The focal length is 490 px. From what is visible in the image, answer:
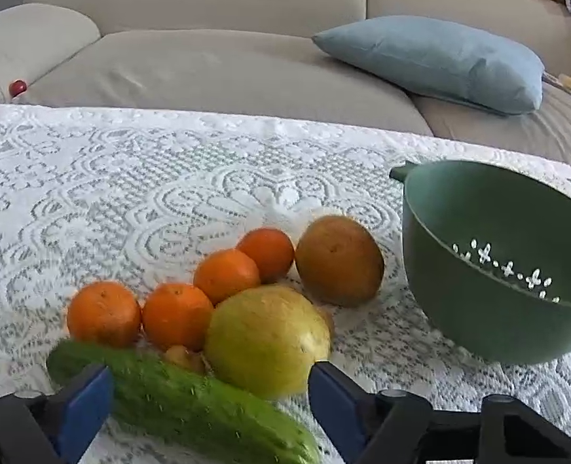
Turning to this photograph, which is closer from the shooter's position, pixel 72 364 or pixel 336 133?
pixel 72 364

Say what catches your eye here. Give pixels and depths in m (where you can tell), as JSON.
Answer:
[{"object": "beige sofa", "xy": [219, 14], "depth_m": 1.248}, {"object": "green cucumber", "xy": [185, 400], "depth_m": 0.227}, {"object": "large brownish-orange fruit", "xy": [338, 261], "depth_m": 0.333}, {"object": "yellow-green pear", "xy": [264, 342], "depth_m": 0.248}, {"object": "green colander", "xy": [490, 271]}]

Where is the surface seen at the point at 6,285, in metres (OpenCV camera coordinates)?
(-0.209, 0.039, 0.324)

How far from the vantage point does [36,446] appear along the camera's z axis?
7.2 cm

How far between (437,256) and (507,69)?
0.66m

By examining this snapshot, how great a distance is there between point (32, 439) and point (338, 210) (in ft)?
1.38

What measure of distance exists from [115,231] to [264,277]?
0.478ft

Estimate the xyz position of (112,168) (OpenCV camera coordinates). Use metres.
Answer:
(-0.185, -0.070, 0.501)

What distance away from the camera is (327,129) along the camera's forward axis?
66.1 cm

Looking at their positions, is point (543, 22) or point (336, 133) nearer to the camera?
point (336, 133)

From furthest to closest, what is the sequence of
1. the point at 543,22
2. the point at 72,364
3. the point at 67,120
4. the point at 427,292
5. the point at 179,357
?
the point at 543,22, the point at 67,120, the point at 427,292, the point at 179,357, the point at 72,364

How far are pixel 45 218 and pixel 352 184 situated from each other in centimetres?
31.7

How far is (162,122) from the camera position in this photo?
0.63 meters

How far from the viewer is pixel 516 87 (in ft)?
2.56

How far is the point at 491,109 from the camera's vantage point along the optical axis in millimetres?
852

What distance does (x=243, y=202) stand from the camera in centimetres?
46.4

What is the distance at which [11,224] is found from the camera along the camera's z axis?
39.3 cm

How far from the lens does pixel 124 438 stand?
0.24 m
